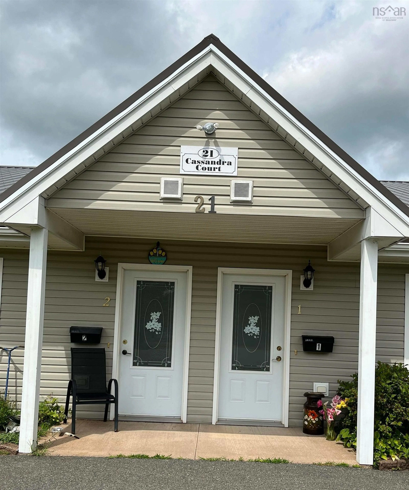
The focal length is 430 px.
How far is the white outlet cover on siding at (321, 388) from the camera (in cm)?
577.7
